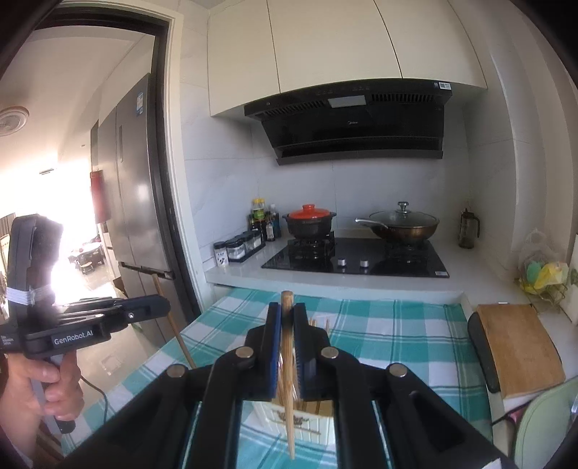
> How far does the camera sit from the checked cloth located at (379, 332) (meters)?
0.541 m.
